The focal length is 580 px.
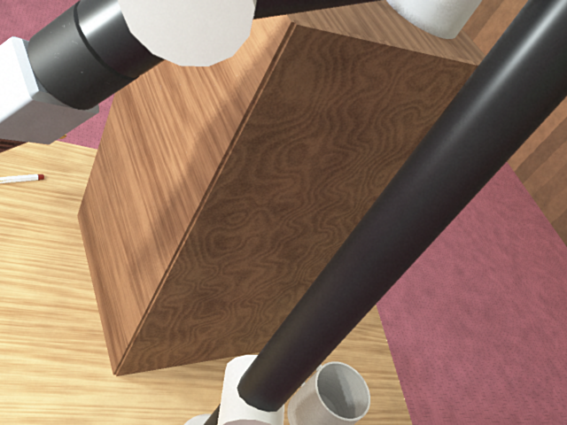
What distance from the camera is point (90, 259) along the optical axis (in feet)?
2.936

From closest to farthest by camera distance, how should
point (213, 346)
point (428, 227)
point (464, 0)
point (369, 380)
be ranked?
point (428, 227) → point (464, 0) → point (213, 346) → point (369, 380)

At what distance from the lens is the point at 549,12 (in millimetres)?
323

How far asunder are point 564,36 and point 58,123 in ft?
1.075

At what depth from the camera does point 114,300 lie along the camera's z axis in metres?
0.799

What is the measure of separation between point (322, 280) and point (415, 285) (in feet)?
6.017

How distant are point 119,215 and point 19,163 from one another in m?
0.309

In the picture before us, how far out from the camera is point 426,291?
2267mm

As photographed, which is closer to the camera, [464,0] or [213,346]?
[464,0]

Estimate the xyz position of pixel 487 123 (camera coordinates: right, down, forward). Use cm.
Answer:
(13.1, -5.7, 36.5)

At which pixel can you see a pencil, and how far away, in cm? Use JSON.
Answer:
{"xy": [13, 179], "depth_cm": 94.3}

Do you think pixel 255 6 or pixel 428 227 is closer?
pixel 255 6

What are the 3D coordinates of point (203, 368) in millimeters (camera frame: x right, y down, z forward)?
(-120, 235, 871)

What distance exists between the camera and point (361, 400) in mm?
862

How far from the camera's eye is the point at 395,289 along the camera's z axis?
2195mm

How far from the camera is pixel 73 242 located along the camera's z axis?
0.923m

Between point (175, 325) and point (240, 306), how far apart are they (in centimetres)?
8.8

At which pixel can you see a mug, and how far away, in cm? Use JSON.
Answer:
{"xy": [334, 393], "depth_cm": 91.3}

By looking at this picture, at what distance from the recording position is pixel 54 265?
2.892 feet
